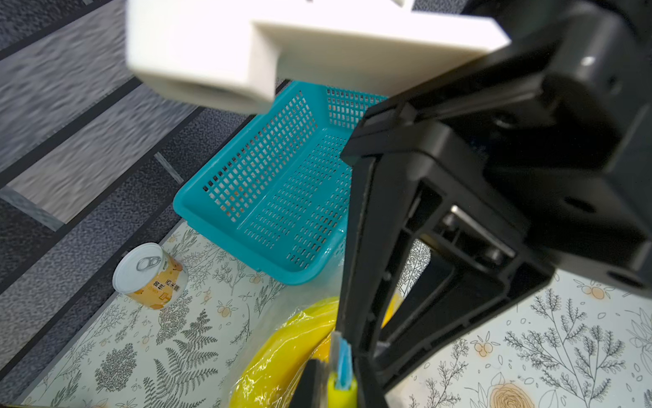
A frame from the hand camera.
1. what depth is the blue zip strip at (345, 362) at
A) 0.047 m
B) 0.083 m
B
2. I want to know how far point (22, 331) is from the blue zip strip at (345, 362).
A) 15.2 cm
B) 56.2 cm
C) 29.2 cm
B
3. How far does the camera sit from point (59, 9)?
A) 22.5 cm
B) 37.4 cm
B
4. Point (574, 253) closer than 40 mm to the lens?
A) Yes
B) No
B
